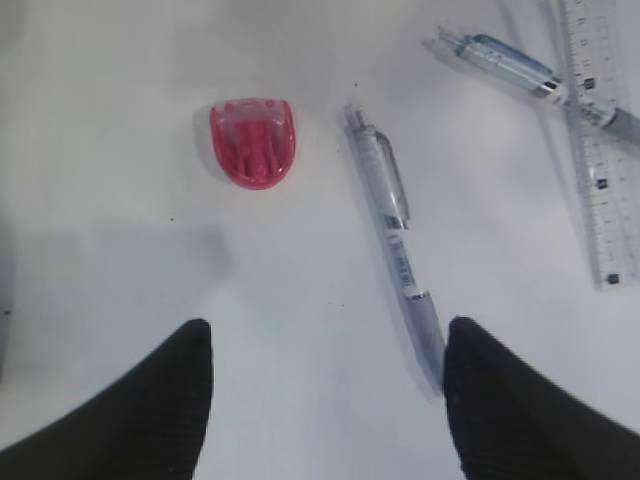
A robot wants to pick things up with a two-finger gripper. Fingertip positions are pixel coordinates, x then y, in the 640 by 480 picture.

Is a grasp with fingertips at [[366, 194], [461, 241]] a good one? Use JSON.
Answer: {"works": false, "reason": "slips"}

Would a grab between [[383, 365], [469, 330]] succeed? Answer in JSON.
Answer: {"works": false, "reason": "slips"}

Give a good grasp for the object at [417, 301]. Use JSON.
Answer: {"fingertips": [[348, 230], [438, 205]]}

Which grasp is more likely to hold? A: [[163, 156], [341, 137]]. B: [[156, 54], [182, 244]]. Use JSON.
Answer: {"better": "A", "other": "misses"}

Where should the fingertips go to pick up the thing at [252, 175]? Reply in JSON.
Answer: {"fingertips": [[188, 149], [315, 142]]}

